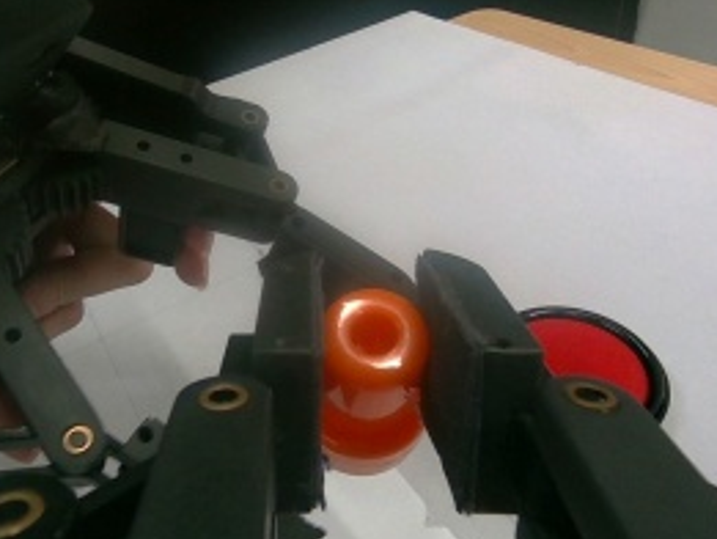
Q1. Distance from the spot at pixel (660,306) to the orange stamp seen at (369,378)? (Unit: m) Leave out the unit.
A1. 0.220

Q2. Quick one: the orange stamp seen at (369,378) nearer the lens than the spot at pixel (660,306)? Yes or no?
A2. yes

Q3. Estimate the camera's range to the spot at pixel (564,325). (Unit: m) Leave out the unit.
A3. 0.247

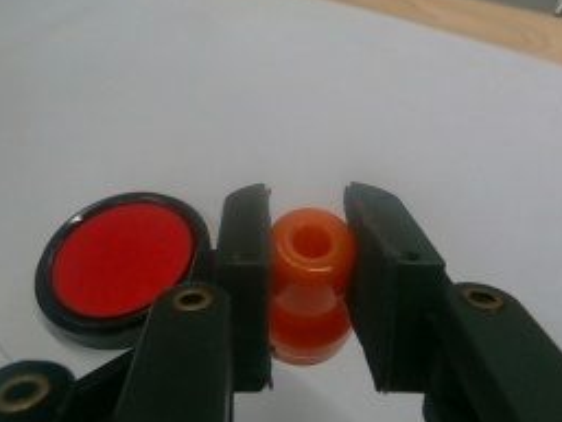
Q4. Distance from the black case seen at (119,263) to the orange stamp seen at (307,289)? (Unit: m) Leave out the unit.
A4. 0.114

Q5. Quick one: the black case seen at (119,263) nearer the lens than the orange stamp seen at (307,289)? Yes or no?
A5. no

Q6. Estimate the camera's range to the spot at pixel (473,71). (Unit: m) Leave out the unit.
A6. 0.274

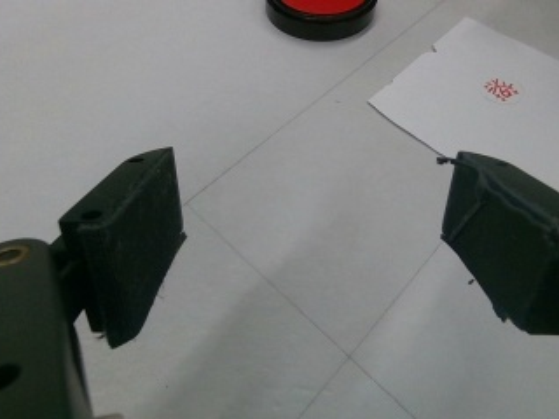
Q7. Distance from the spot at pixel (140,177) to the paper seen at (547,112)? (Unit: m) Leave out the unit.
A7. 0.203

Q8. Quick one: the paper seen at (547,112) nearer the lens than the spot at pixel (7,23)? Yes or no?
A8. yes

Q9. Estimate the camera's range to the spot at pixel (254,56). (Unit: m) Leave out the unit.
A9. 0.216

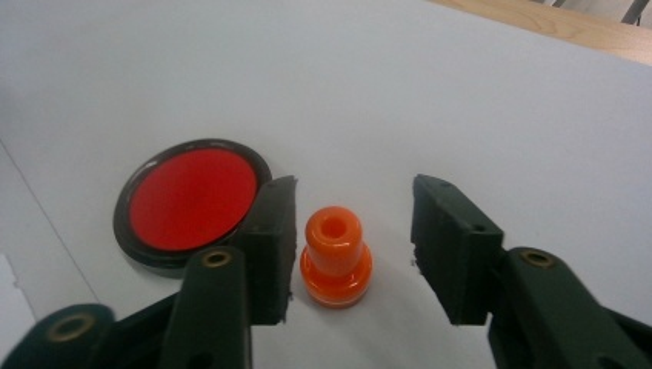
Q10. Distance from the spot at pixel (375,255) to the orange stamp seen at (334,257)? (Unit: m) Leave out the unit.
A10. 0.036

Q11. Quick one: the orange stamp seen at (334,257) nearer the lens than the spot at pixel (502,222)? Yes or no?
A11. yes

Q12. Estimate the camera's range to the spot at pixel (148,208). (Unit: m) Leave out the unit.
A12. 0.142

